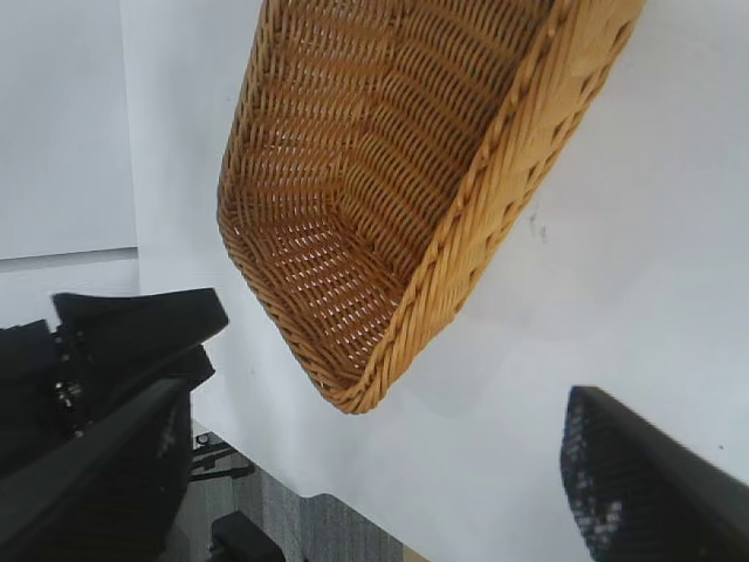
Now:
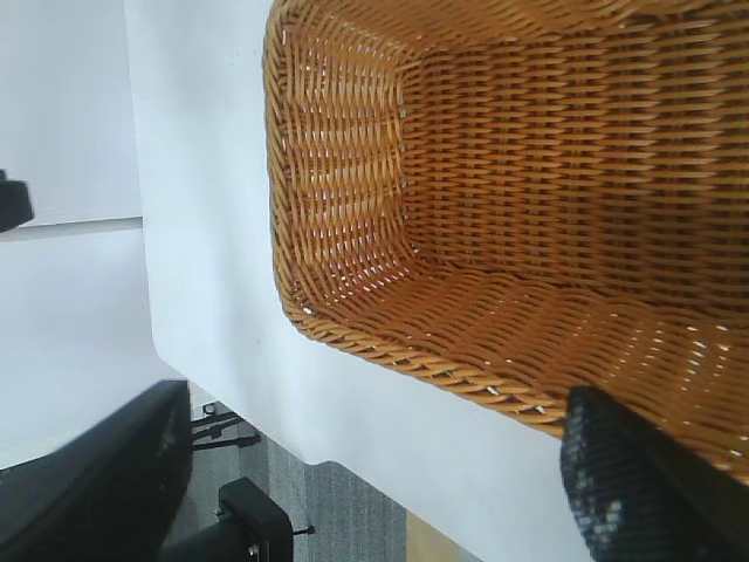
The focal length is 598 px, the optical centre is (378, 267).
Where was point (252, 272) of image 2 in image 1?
[246, 301]
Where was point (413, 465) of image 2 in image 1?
[407, 496]
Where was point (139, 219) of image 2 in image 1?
[134, 249]
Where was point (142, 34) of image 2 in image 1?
[140, 68]
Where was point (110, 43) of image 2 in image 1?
[109, 77]
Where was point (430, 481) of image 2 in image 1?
[424, 513]
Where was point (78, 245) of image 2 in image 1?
[74, 275]
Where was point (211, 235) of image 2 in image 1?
[206, 265]
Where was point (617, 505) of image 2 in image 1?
on the gripper
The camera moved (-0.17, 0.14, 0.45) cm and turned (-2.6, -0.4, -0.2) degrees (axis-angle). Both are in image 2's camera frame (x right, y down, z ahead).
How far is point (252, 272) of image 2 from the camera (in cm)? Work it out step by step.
Match in image 1: (246, 301)
Lens distortion: small
Corrected for the turn = (246, 301) rotated by (2.6, 0.4, 0.2) degrees = (251, 273)
Parallax in x = 251 - 252 = -1 px, too small to triangulate
Depth: about 55.2 cm
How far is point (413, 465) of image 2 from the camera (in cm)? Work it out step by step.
Match in image 1: (407, 496)
Lens distortion: small
Corrected for the turn = (407, 496) rotated by (2.6, 0.4, 0.2) degrees = (410, 466)
Parallax in x = 410 - 413 = -3 px, too small to triangulate
Depth: about 41.1 cm
